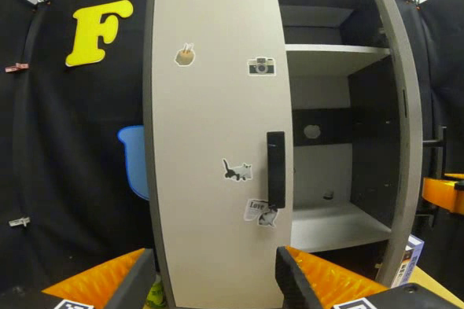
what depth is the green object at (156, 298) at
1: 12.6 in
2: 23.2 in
2

